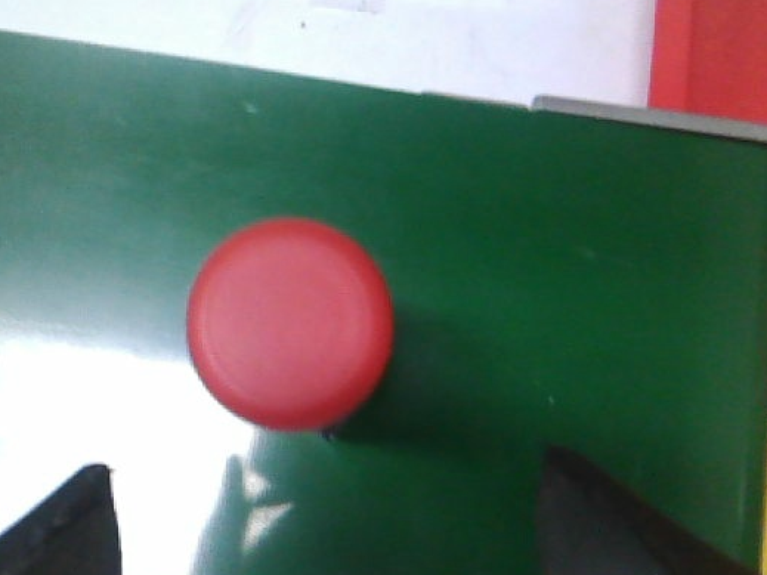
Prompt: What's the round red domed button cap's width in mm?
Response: 34 mm.

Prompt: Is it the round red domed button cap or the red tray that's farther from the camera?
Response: The red tray.

